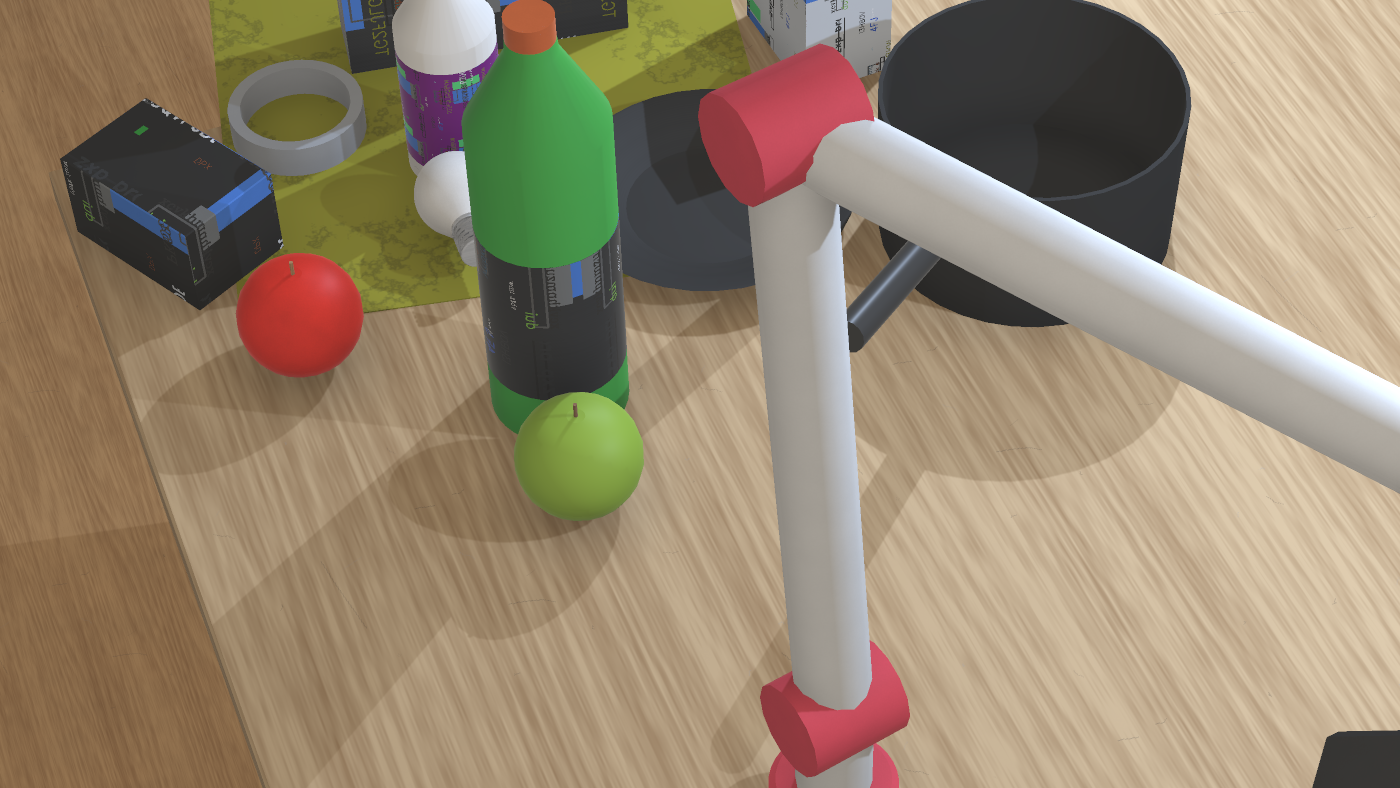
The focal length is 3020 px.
Measured from the camera, the bottle @ (x=545, y=222) is 1.75 meters away.
The pot @ (x=1034, y=134) and the box @ (x=173, y=203) are 0.58 meters apart.
In the comparison between the spot at pixel (x=1389, y=392) and the pot @ (x=1034, y=134), the closer to the camera is the spot at pixel (x=1389, y=392).
